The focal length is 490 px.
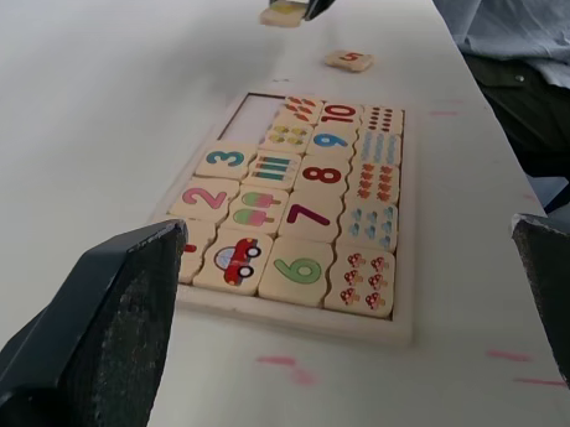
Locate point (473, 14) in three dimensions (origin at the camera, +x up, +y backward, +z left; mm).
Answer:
(365, -853, -347)

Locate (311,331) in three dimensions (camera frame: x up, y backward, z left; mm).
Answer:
(-46, -193, -11)

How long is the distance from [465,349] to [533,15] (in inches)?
33.73

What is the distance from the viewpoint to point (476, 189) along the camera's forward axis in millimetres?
267

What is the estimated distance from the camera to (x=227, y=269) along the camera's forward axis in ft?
0.705

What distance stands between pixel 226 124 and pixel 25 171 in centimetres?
12.0

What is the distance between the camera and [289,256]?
0.220 metres

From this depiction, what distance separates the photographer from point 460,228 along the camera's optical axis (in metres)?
0.242

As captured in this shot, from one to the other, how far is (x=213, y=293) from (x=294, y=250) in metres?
0.042

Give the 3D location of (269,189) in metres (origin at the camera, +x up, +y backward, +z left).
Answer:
(0.013, -0.260, 0.008)

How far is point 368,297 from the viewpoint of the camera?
0.666 ft

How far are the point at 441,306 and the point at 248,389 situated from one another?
0.284 feet

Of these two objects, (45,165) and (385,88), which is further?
(385,88)

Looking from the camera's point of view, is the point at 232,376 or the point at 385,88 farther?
the point at 385,88

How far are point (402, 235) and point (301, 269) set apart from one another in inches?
2.16

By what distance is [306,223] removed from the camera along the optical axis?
0.238 metres

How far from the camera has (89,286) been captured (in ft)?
0.222

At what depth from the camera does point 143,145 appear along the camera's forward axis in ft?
0.972

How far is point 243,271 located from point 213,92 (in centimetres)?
18.4

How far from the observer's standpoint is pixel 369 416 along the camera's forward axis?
167 mm

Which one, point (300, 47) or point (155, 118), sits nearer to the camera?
point (155, 118)

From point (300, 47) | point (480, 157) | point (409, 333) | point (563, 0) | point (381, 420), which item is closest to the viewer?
point (381, 420)

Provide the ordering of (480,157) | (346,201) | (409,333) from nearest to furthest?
(409,333), (346,201), (480,157)
